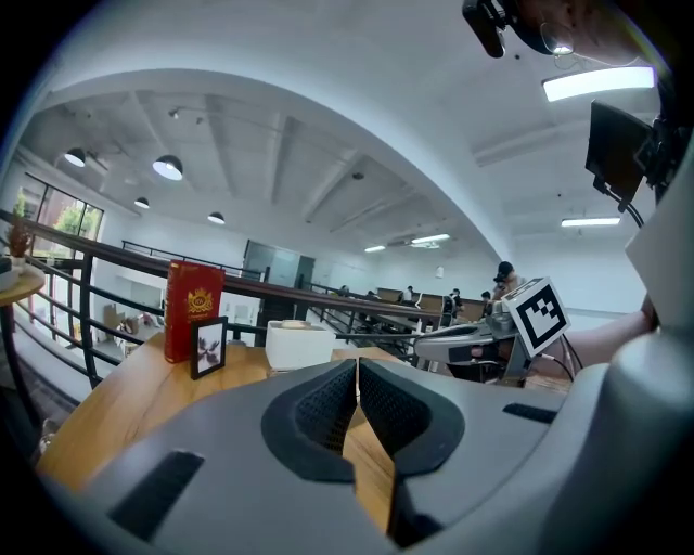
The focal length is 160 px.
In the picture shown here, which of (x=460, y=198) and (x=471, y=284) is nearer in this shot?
(x=460, y=198)

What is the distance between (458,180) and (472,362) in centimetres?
251.1

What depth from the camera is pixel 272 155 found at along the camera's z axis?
318.7 centimetres

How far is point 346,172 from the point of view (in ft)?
11.129

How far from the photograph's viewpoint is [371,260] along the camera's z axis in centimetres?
628.5

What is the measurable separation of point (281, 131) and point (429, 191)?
3.111m

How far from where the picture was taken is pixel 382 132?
1099 mm

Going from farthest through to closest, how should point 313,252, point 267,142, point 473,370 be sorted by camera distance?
point 313,252 > point 267,142 > point 473,370

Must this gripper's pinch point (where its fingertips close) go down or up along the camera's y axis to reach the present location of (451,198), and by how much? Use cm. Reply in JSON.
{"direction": "up", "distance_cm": 95.6}

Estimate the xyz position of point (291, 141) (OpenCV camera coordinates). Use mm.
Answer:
(-1274, -2869, 2738)

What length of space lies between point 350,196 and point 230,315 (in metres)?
5.272

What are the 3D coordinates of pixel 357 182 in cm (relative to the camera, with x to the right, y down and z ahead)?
(12.9, -235.4, 370.6)

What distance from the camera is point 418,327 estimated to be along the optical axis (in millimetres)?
1514

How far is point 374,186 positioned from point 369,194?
375 mm

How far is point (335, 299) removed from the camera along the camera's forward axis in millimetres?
980

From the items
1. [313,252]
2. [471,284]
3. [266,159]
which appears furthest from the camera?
[313,252]

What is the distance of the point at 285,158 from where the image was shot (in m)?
3.283

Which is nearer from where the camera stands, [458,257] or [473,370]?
[473,370]

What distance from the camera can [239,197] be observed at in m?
4.889

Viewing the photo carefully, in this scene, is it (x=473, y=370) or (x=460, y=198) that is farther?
(x=460, y=198)

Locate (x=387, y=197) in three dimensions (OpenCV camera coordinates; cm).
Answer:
(93.6, -211.6, 401.6)

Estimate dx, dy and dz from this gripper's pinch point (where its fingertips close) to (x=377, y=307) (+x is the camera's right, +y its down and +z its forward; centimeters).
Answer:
(17.7, 15.6, 104.7)

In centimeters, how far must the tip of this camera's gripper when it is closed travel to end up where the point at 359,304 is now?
97.9

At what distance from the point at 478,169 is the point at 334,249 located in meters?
5.127

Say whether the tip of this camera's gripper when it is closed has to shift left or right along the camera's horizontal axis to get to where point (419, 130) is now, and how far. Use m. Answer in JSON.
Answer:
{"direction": "right", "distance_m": 0.768}

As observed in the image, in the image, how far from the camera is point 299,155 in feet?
10.306

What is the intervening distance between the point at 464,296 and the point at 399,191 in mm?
3681
